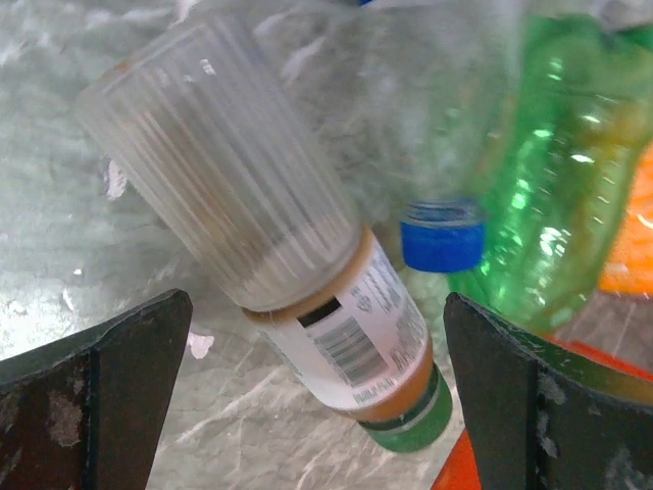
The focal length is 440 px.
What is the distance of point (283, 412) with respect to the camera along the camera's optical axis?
20.1 cm

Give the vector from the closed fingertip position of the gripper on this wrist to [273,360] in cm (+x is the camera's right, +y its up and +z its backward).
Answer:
(-1.9, -3.2, -4.3)

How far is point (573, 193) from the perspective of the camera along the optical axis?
0.15 m

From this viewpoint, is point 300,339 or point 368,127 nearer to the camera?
point 300,339

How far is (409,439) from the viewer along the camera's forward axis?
0.520ft

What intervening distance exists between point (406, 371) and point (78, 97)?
5.40 inches

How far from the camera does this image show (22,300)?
0.15 metres

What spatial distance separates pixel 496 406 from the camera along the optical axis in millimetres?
101

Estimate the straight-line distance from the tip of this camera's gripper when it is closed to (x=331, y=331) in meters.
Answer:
0.02

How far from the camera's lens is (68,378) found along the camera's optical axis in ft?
0.27

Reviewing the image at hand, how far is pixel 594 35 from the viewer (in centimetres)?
13.4

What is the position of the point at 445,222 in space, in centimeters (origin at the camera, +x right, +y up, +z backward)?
(4.1, 0.8, -15.0)

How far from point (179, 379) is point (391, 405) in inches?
3.47

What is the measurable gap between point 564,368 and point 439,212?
7.9 cm

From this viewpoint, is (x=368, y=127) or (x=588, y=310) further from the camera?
(x=588, y=310)

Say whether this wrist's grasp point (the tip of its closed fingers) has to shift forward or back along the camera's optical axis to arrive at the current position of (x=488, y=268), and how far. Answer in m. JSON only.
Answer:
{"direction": "forward", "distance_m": 0.020}

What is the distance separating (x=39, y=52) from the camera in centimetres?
13.4

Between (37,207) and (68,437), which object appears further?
(37,207)

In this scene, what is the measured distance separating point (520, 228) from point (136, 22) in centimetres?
14.8

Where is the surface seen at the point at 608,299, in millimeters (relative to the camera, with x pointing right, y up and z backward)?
(170, -33, -260)

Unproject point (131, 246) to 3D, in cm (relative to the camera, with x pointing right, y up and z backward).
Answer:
(-7.0, -0.1, -15.9)

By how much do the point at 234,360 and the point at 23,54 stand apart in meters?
0.13

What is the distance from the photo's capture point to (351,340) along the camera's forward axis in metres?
0.13

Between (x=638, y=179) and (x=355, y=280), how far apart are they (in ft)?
0.45

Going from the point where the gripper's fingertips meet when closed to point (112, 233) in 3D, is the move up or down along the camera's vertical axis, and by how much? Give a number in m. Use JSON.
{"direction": "up", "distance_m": 0.023}

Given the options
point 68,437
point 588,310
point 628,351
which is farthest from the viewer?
point 628,351

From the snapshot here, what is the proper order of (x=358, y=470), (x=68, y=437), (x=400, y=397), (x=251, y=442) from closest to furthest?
(x=68, y=437), (x=400, y=397), (x=251, y=442), (x=358, y=470)
